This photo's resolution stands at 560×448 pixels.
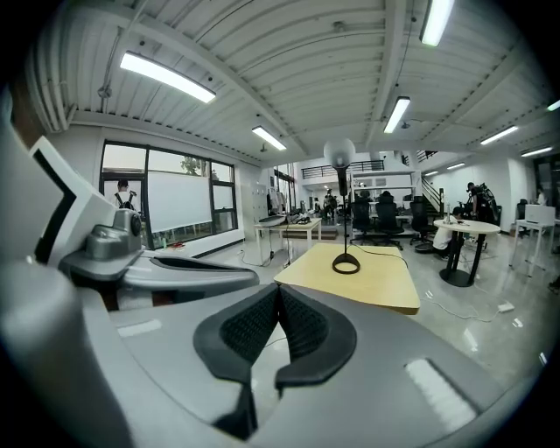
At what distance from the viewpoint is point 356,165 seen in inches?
146.49

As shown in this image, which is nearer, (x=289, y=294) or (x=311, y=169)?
(x=289, y=294)

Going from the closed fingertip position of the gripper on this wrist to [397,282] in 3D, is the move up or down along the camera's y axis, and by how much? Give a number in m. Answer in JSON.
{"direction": "down", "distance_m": 0.187}

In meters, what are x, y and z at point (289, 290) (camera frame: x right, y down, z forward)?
(0.007, 0.053, 0.095)

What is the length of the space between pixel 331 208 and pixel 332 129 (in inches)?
83.11

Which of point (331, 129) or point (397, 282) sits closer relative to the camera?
point (397, 282)

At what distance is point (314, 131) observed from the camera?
7.772 feet

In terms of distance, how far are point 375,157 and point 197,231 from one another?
5250mm

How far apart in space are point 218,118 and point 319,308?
2.631 m

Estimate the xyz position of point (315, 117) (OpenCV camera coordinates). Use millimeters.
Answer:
(618, -1833, 1938)

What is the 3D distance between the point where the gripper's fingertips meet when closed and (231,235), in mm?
3071

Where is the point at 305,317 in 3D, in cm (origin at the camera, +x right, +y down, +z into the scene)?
(1.7, 6.4, 7.6)

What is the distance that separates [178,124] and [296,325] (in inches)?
113.50

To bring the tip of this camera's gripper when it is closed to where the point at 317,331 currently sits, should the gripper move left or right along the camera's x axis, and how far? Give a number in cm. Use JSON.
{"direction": "right", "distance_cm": 3.0}

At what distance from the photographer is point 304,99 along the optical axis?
1525 mm

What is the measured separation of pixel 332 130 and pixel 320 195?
2.456 metres

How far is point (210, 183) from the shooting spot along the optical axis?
8.664 feet

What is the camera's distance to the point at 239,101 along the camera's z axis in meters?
1.469

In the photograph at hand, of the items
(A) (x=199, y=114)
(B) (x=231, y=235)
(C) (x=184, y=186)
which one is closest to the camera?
(A) (x=199, y=114)

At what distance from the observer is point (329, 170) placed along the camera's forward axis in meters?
4.139

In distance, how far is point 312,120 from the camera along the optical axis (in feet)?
6.631

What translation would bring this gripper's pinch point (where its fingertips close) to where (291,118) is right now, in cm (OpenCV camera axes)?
(20.8, -186.6, 187.0)

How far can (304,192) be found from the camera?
182.26 inches

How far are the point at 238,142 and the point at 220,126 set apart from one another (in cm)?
63.0

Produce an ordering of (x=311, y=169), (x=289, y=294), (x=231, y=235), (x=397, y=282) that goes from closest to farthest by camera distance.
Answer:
(x=289, y=294), (x=397, y=282), (x=231, y=235), (x=311, y=169)

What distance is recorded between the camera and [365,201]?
2176mm
